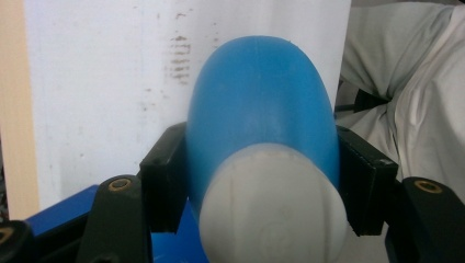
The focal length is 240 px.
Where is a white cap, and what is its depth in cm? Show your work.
Position in the image: (273, 220)
Opposite edges: (203, 203), (341, 202)
Size in the image = sqrt((341 - 203)^2 + (203 - 202)^2) = 138 px
Actual size ≈ 3.6 cm
Depth = focal length * actual size / size in the image = 240 * 3.6 / 138 = 6.3 cm
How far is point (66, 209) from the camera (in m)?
0.337
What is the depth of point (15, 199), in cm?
47.6
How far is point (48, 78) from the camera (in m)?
0.400
